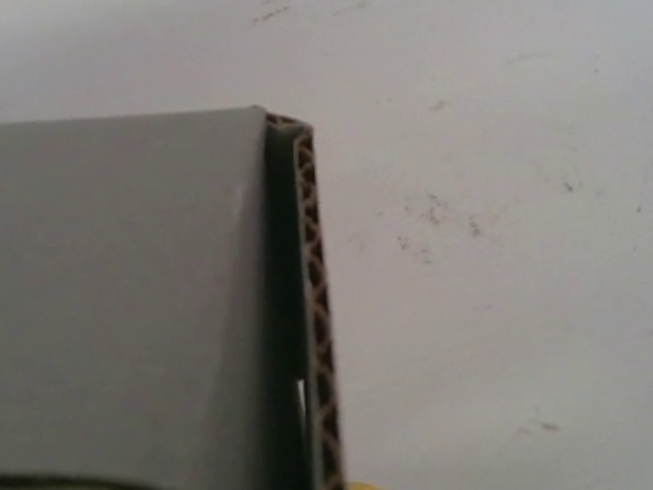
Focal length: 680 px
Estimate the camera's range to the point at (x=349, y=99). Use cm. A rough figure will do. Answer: 26 centimetres.
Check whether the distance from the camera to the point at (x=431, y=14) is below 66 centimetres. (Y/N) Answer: Y.
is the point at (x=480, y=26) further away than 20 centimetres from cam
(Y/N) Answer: Y.
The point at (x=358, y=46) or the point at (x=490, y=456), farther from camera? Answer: The point at (x=358, y=46).
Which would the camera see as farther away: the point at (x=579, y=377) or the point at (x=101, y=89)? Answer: The point at (x=101, y=89).
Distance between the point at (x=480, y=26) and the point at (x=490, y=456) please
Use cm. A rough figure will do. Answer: 16 centimetres.
